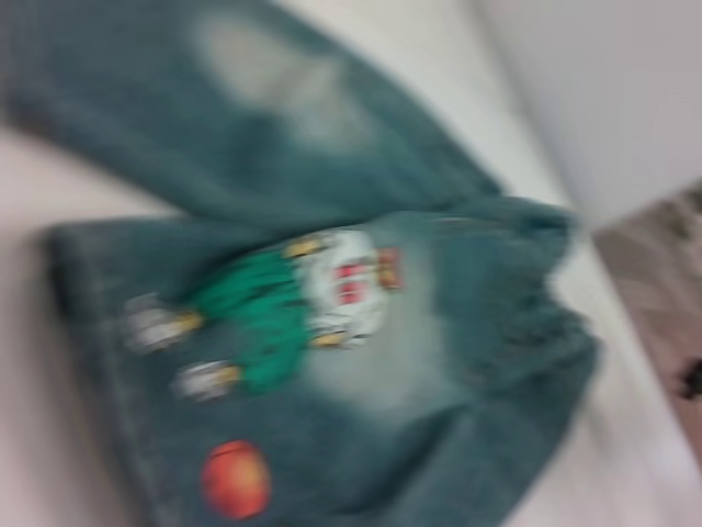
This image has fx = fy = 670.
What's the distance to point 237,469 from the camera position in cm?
24.6 cm.
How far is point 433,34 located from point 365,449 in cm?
58.0 cm.
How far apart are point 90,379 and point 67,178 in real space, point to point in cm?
7.9 cm.
